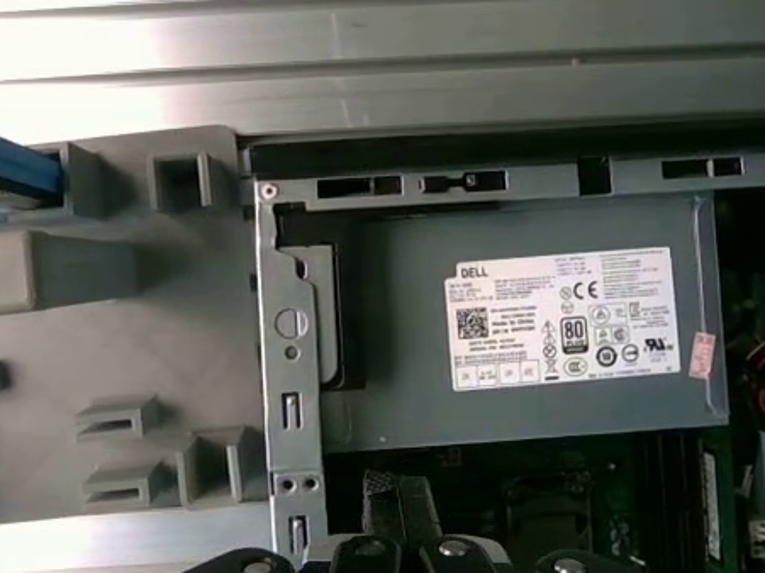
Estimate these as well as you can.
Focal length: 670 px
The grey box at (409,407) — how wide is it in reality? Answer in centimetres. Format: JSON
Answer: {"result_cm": 7.7}
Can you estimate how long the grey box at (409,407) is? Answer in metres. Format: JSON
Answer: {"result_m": 0.127}
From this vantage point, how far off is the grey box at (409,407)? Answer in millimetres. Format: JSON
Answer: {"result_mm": 221}
